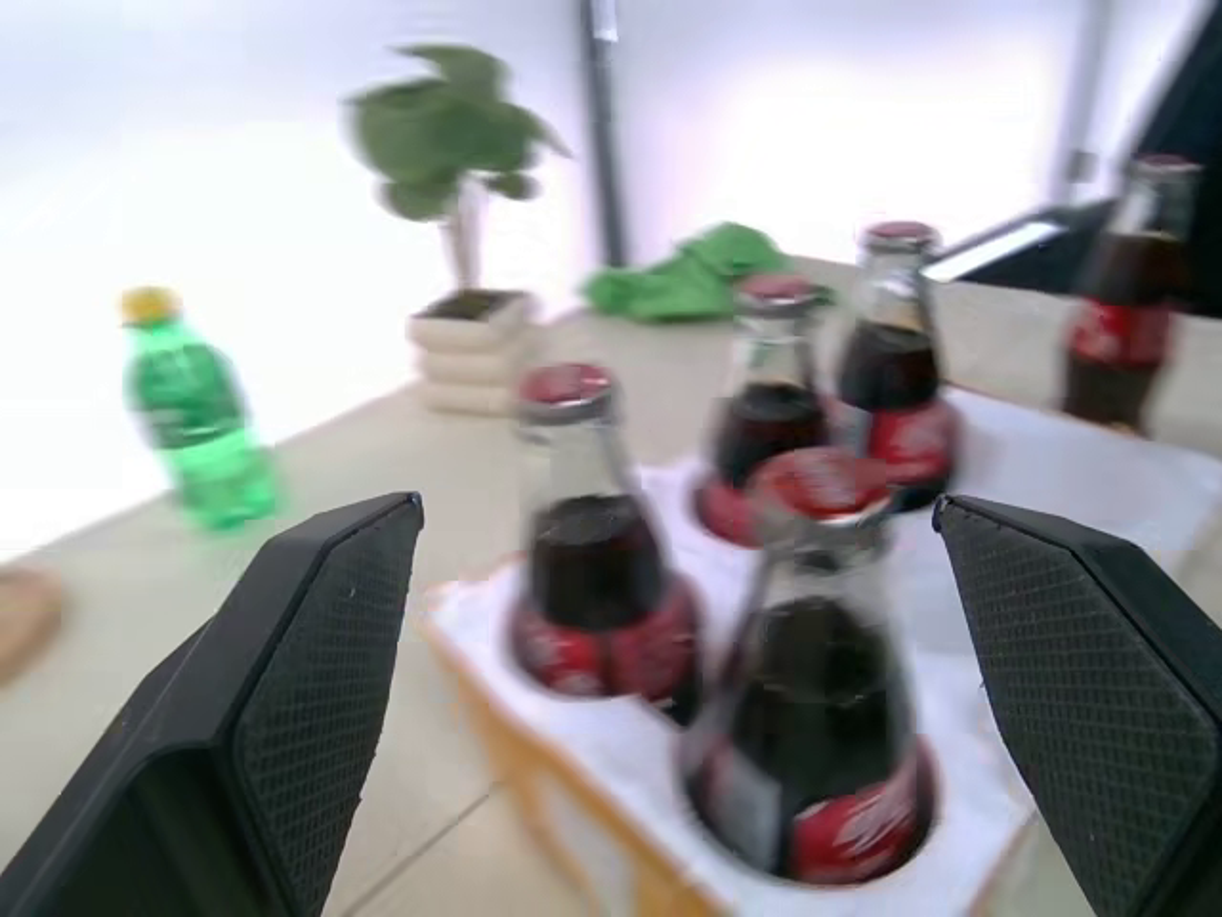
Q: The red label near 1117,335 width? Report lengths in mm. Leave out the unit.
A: 33
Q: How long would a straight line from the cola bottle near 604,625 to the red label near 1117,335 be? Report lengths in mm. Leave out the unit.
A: 364
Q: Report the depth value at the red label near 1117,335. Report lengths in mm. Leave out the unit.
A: 417
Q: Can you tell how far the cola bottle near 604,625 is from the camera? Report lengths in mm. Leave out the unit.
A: 224
